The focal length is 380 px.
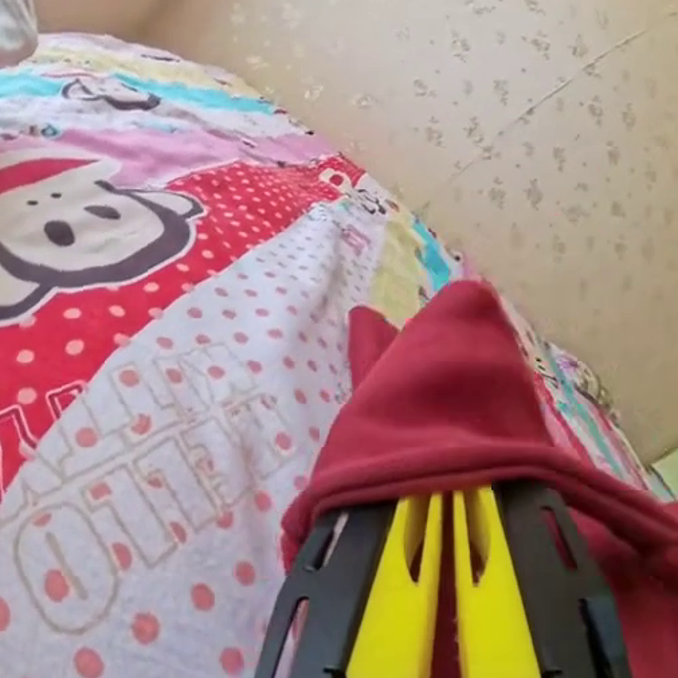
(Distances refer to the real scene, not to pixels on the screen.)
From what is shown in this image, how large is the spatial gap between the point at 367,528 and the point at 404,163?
4.826ft

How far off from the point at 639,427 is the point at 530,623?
7.607 ft

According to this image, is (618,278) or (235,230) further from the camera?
(618,278)

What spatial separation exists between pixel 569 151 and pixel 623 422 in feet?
4.723

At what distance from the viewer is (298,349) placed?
0.811 ft

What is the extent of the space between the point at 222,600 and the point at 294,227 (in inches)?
15.09

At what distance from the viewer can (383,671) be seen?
0.049 meters

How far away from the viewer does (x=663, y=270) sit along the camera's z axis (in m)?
1.306

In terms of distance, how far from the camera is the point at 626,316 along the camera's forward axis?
4.681 feet

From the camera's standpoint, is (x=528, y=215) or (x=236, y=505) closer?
(x=236, y=505)

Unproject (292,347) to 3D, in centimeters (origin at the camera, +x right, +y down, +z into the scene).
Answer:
(-2.9, 0.4, 24.4)

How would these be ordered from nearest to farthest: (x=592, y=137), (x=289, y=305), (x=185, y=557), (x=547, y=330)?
(x=185, y=557) → (x=289, y=305) → (x=592, y=137) → (x=547, y=330)

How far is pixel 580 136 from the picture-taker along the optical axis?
3.868ft

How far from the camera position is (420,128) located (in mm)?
1301

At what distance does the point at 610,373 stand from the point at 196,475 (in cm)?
196.7

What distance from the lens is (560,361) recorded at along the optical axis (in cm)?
138.2

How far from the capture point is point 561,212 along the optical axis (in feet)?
4.352

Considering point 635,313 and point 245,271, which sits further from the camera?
point 635,313

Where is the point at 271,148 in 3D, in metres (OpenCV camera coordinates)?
(-0.150, -0.384, 0.751)

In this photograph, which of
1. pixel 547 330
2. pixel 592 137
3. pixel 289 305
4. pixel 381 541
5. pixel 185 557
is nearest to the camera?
pixel 381 541

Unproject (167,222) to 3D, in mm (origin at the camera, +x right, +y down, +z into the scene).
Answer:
(-130, -92, 280)

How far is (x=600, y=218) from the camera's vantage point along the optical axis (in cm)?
129.7

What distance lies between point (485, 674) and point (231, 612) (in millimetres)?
88
